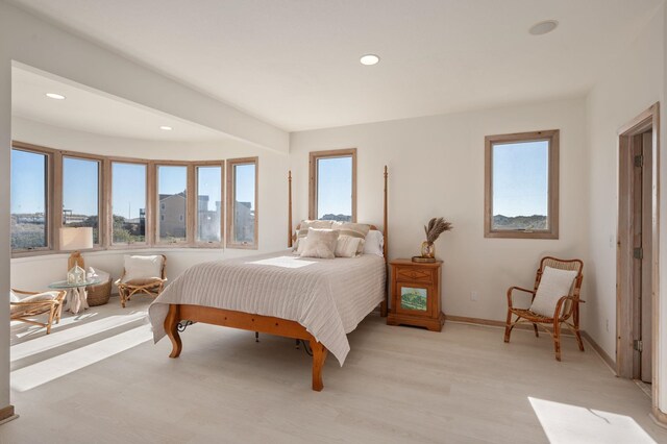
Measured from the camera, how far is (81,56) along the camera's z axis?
255cm

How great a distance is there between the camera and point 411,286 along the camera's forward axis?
4.00 meters

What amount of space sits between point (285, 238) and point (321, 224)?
34.9 inches

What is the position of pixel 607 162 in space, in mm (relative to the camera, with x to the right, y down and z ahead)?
(2585, -566, 3113)

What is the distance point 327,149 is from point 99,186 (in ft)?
12.5

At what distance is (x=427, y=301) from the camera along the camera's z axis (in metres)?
3.91

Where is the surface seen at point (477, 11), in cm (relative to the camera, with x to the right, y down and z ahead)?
(97, -141, 222)

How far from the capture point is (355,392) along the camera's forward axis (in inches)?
97.6

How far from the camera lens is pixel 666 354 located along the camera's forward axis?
6.83ft

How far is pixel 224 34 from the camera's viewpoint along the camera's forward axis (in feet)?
8.21

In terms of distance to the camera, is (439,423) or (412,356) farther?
(412,356)

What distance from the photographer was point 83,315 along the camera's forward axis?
14.4 feet

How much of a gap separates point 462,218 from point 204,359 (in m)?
3.38

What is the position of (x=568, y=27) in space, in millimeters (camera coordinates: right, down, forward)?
(1712, -1416, 2400)

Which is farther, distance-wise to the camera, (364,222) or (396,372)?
(364,222)

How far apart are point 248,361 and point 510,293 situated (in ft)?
9.17

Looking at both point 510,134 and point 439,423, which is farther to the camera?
point 510,134

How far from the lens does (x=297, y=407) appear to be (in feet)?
7.51

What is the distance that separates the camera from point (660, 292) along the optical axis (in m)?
2.16

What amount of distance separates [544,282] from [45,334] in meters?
5.45

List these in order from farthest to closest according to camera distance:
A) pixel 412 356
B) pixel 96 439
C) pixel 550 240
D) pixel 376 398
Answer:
pixel 550 240, pixel 412 356, pixel 376 398, pixel 96 439

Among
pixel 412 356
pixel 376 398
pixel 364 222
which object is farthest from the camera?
pixel 364 222

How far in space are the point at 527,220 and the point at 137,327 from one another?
192 inches
